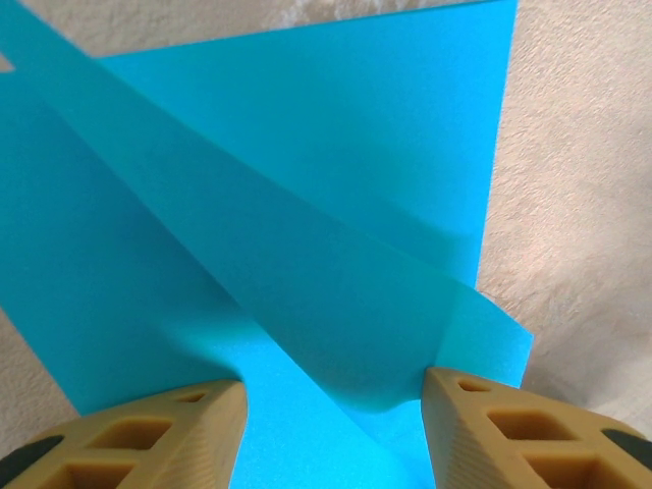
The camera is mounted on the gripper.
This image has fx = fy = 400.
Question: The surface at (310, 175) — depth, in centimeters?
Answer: It's roughly 7.3 cm from the lens.

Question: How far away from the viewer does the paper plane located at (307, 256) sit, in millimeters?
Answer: Maybe 79 mm.

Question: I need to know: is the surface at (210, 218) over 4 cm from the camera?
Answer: yes

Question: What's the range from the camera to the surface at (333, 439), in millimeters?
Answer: The camera is 111 mm from the surface at (333, 439).

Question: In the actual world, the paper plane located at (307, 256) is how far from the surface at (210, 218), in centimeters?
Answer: Straight line: 2.1 cm.

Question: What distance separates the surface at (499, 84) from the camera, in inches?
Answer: Close to 3.3 in.

